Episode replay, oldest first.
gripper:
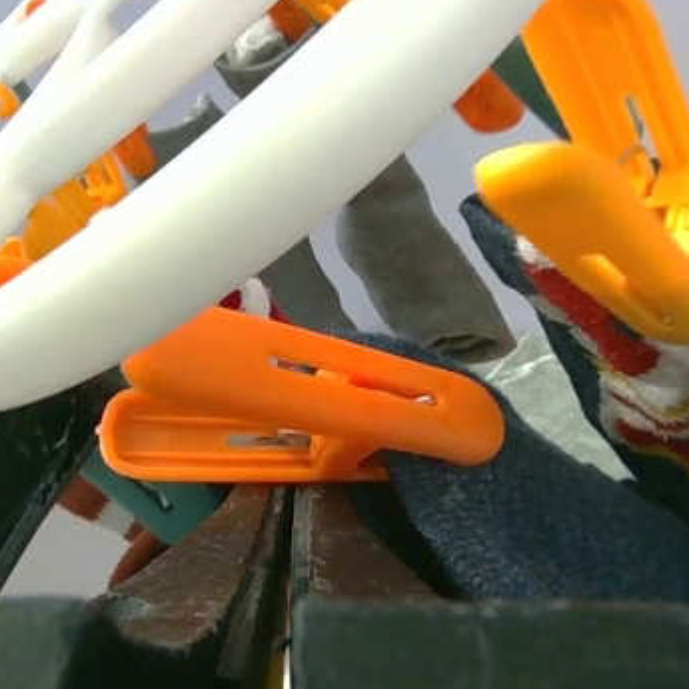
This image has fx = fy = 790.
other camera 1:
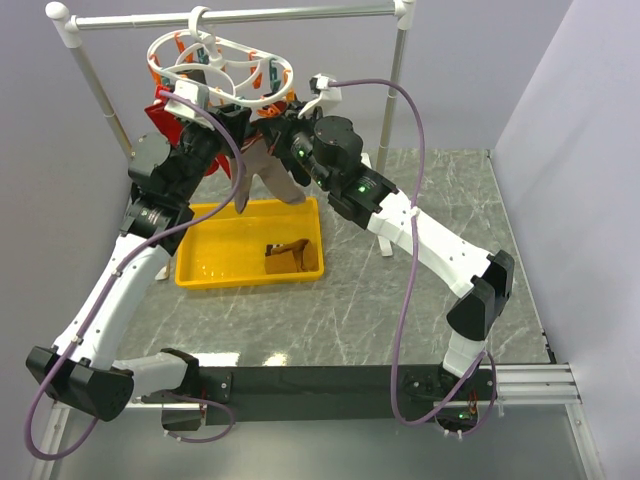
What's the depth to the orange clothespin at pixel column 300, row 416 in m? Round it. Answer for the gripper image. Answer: 0.10 m
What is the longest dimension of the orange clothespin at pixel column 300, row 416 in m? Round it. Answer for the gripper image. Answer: 0.06 m
